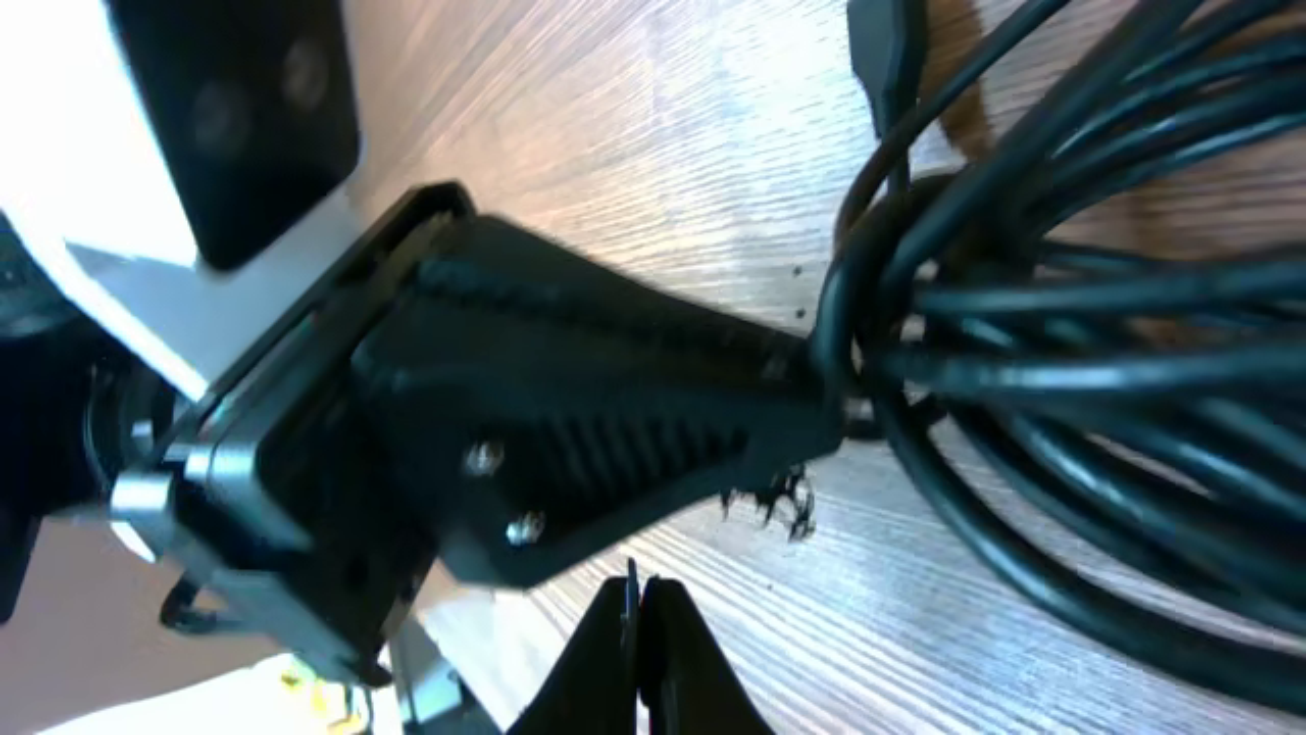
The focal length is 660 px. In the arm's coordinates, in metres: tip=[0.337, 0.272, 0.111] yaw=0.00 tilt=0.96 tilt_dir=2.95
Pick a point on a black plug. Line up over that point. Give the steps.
Black plug: pixel (890, 80)
Where the gripper would land: (1044, 433)
Offset right in the image ≈ -0.040 m
Offset up in the image ≈ 0.084 m
Image right, in the arm's axes = (cos(yaw), sin(yaw)) = (cos(0.00), sin(0.00)) = (1.000, 0.000)
Image up, in the arm's axes = (-sin(yaw), cos(yaw)) = (0.000, 1.000)
Move = offset right × image right + offset up × image up = -0.040 × (1.000, 0.000) + 0.084 × (0.000, 1.000) = (-0.040, 0.084) m
Target = tip + move = (0.337, 0.272) + (-0.040, 0.084) = (0.297, 0.356) m
Distance to move = √((-0.040)² + 0.084²) = 0.093 m
Lined up before moving (within 0.02 m)? 0.093 ≥ 0.02, so no
